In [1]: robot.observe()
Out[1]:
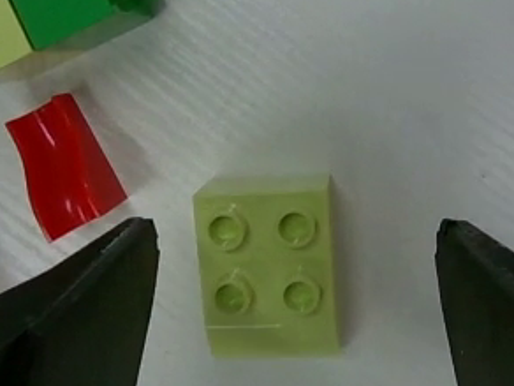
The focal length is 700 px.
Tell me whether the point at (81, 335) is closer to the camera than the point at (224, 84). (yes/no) yes
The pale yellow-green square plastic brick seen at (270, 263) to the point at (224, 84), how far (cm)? 4.6 cm
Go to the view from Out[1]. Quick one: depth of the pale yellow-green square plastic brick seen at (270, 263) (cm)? 16.3 cm
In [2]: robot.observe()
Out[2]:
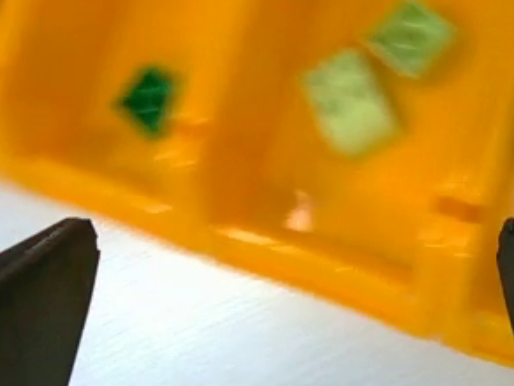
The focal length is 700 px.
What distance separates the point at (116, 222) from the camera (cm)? 36.3 cm
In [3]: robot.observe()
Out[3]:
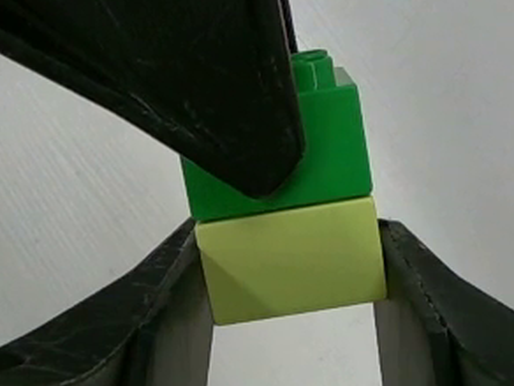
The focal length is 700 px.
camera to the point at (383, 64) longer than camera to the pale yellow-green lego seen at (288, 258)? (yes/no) yes
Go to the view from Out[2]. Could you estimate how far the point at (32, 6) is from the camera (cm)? 34.8 cm
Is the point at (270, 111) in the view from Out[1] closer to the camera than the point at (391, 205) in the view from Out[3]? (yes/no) yes
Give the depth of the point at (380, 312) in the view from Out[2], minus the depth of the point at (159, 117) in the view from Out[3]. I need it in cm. 19.5 cm
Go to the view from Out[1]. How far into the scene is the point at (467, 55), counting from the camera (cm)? 16.4 cm
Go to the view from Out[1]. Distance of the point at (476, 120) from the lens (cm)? 16.7 cm
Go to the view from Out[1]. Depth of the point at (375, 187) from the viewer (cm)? 17.4 cm
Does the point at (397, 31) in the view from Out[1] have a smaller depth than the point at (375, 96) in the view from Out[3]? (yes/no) yes
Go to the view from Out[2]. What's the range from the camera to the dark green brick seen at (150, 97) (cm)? 37.3 cm
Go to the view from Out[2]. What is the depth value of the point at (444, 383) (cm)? 32.4 cm
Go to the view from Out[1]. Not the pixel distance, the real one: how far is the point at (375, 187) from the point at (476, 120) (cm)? 3.0 cm
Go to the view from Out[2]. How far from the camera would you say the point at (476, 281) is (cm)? 26.8 cm
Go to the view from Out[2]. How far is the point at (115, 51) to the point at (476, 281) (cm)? 24.9 cm
